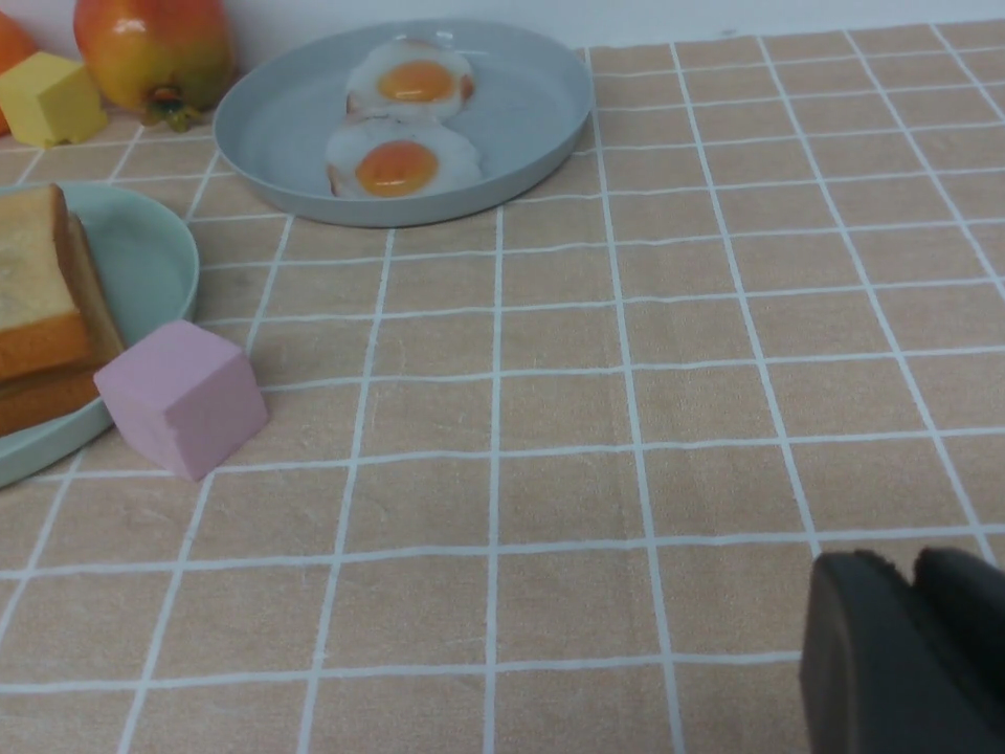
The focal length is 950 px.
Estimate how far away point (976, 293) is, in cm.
36.3
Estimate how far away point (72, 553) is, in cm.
30.1
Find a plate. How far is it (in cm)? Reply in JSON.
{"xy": [523, 116], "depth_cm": 48.6}
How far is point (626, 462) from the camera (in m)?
0.313
